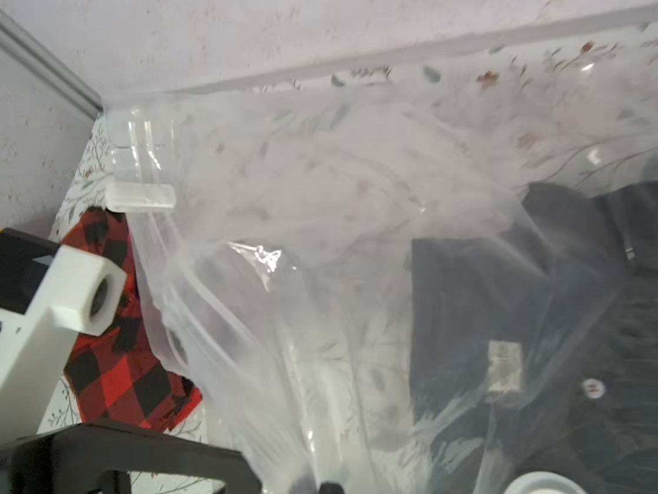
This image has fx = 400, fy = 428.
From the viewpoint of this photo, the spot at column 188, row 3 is 495 mm away.
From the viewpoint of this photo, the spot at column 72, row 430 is 136 mm away.
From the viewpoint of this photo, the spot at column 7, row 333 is 152 mm away.
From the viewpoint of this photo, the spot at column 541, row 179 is 339 mm away.
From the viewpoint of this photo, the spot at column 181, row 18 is 515 mm away.
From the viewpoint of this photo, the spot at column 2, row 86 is 590 mm away.
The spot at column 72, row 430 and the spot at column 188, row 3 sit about 493 mm from each other.
